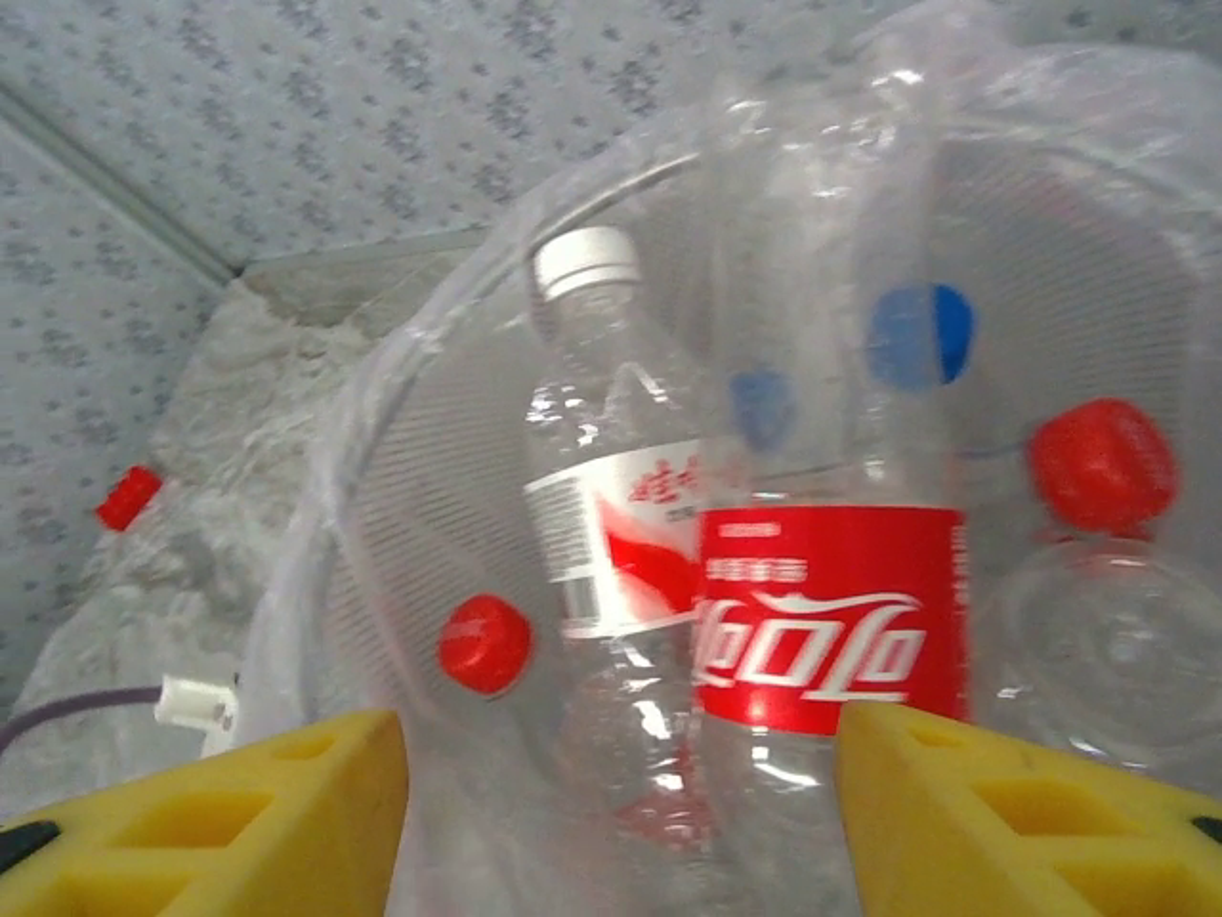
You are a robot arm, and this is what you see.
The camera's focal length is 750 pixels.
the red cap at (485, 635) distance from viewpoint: 9.2 inches
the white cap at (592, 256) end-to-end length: 1.3 inches
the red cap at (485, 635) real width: 1.1 inches
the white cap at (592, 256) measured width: 0.7 inches
